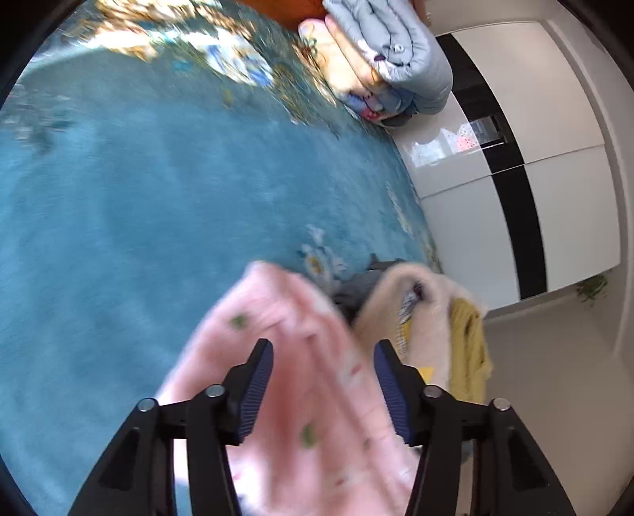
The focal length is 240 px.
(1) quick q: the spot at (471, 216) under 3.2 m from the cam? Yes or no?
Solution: Yes.
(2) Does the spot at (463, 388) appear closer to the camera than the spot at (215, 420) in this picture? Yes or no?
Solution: No.
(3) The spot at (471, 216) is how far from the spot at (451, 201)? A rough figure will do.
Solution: A straight line from the spot at (451, 201) to the spot at (471, 216) would be 0.19 m long.
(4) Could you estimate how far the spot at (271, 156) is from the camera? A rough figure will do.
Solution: The spot at (271, 156) is at a depth of 0.30 m.
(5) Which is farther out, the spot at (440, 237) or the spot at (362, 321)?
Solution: Seen from the camera, of the spot at (440, 237) and the spot at (362, 321) the further one is the spot at (440, 237).
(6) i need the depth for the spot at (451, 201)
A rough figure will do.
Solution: The picture puts the spot at (451, 201) at a depth of 1.49 m.
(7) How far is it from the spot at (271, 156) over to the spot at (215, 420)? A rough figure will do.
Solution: The estimated distance from the spot at (215, 420) to the spot at (271, 156) is 0.32 m.
